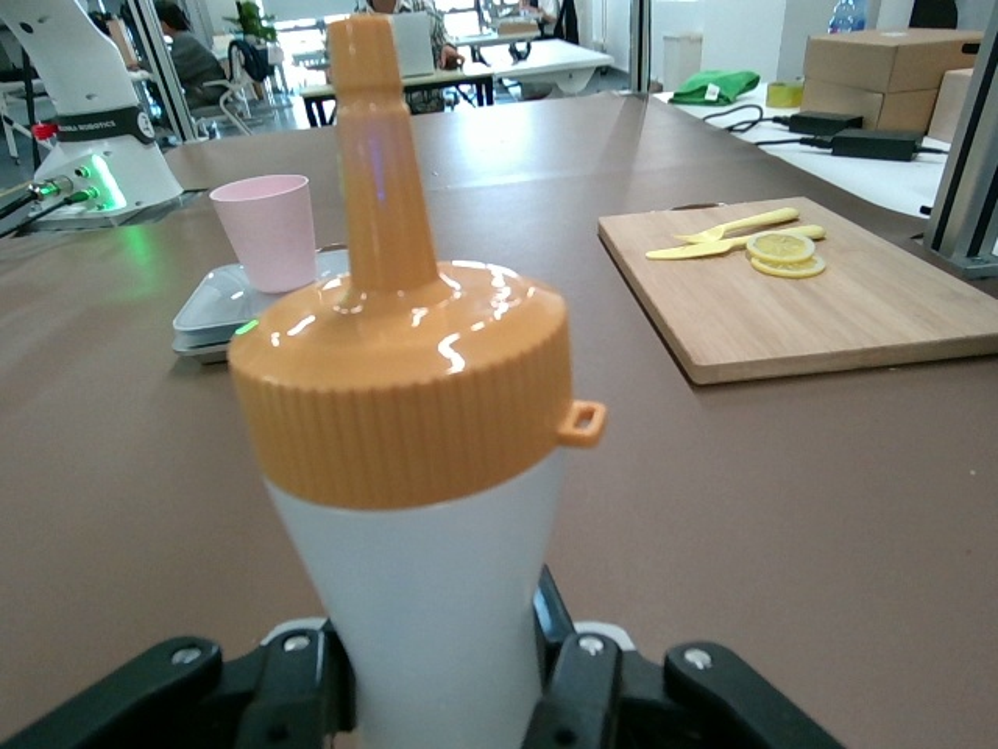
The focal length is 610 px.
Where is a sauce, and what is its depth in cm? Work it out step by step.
Location: (404, 470)
Edge pixels: (256, 448), (568, 333)
Size in pixels = √((568 - 256)² + (448 - 333)²) = 333 px
Physical size ≈ 4.7 cm
Distance = focal length × physical size / size in pixels = 610 × 4.7 / 333 = 8.6 cm
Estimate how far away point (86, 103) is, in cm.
87.4
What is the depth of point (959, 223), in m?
0.506
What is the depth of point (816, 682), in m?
0.230
